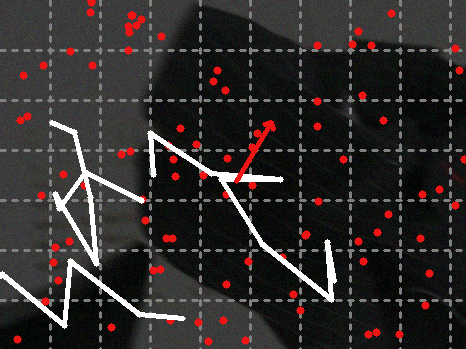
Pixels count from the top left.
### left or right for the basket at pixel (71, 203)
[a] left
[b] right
[a] left

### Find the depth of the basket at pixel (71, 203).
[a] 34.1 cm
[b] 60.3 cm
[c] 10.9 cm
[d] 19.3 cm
[a] 34.1 cm

